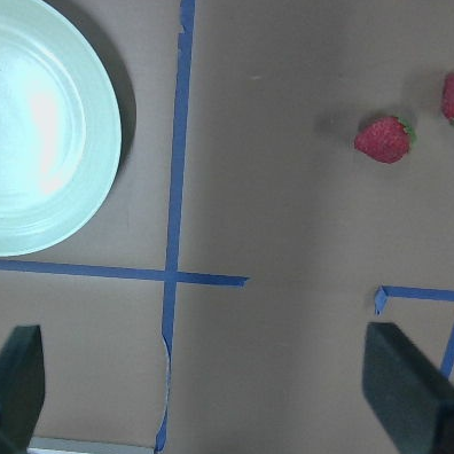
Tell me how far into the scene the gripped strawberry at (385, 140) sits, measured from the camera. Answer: The camera is 35.2 cm from the gripped strawberry at (385, 140).
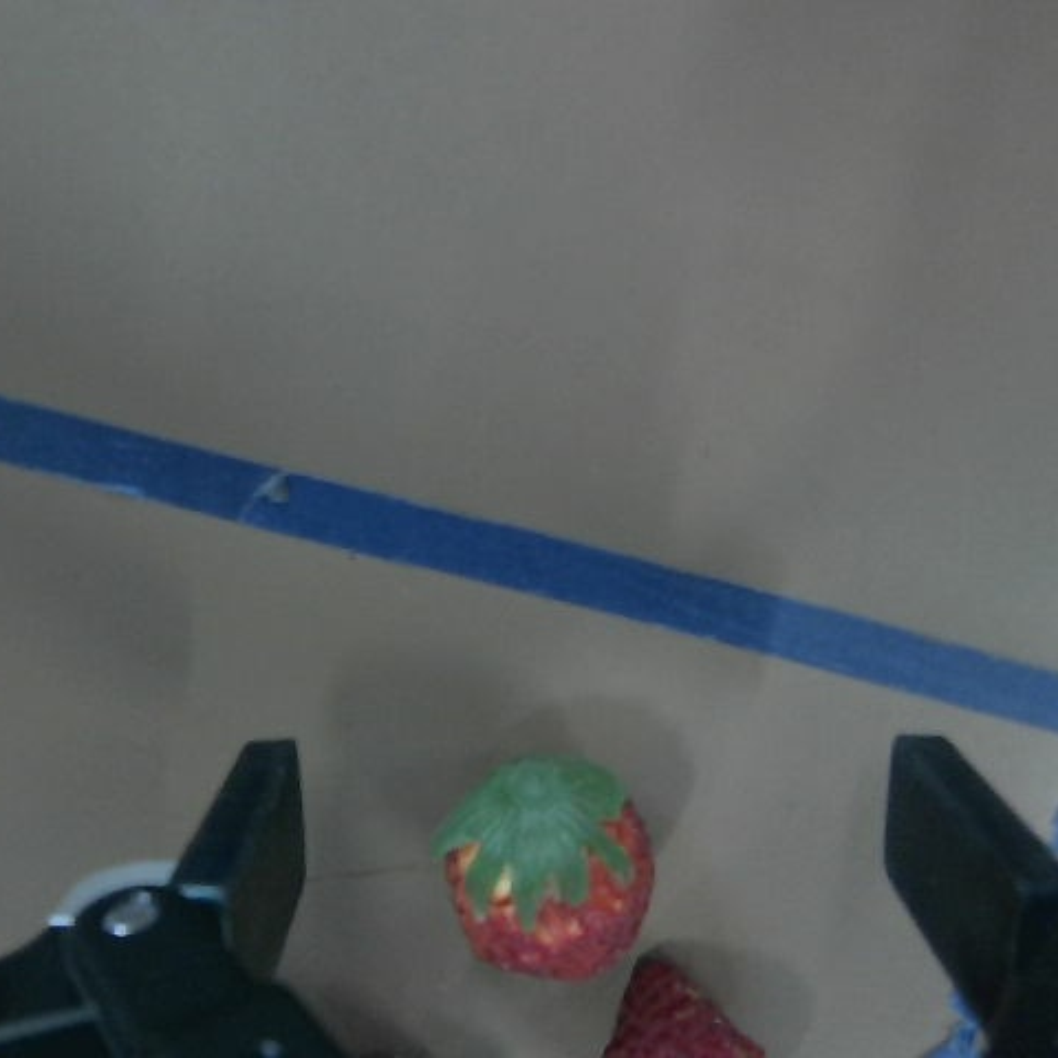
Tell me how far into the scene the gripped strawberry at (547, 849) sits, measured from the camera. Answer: The camera is 14.2 cm from the gripped strawberry at (547, 849).
